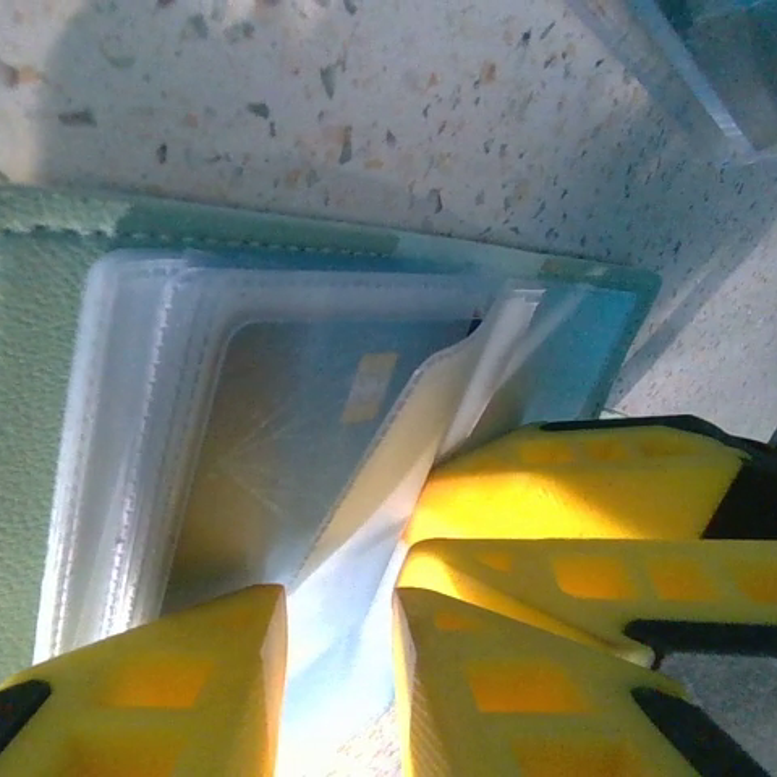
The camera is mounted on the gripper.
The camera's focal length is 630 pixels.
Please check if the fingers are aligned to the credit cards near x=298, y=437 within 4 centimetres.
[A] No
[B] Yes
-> B
